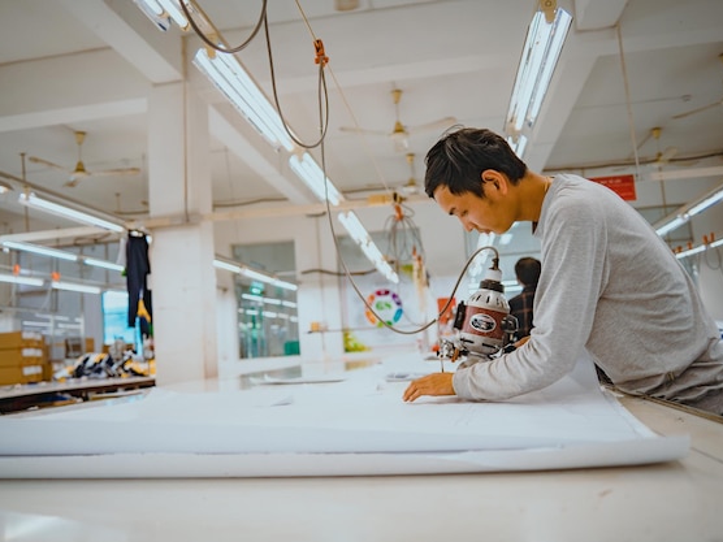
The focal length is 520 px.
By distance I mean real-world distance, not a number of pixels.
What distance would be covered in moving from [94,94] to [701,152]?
930cm

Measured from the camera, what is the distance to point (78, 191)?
8559 millimetres

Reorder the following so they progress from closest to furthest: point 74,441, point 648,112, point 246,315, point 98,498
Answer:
1. point 98,498
2. point 74,441
3. point 648,112
4. point 246,315

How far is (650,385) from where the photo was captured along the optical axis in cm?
123

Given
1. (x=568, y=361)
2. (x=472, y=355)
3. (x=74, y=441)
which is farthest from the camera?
(x=472, y=355)

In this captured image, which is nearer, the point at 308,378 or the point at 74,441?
the point at 74,441

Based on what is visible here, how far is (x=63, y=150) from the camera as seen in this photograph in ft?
22.8

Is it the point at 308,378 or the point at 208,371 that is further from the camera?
the point at 208,371

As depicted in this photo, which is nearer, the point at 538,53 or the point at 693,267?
the point at 538,53

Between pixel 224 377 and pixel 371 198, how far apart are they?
1802 millimetres

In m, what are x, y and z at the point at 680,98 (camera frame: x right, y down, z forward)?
(4.25, -2.30, 6.87)

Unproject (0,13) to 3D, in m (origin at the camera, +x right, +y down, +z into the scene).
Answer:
(-2.92, -2.09, 4.22)

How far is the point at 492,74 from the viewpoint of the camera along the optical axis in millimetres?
5774

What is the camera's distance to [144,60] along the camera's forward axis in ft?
13.9

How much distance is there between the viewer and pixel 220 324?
10498 mm

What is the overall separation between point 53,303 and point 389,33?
8.28 metres

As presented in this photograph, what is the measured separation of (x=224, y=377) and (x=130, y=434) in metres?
3.30

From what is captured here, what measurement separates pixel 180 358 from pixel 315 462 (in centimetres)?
387

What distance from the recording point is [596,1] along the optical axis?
384 centimetres

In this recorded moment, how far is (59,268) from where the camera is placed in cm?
1004

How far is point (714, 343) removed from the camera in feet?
3.97

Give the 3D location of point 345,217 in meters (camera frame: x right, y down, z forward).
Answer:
(-0.16, -0.53, 5.19)

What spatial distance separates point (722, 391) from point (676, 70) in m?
6.29
